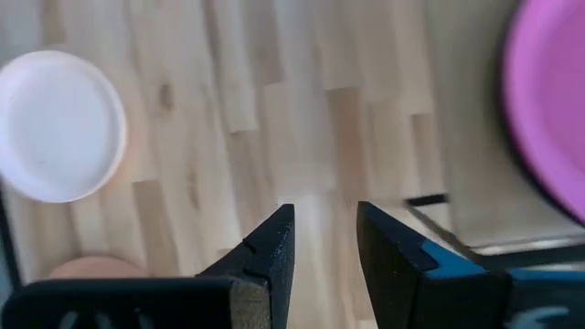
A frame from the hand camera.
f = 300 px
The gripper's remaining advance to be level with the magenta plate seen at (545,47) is 9.7cm.
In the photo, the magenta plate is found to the right of the gripper.
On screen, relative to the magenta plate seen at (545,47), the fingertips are lower.
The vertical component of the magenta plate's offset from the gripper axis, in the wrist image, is 6.0cm up.
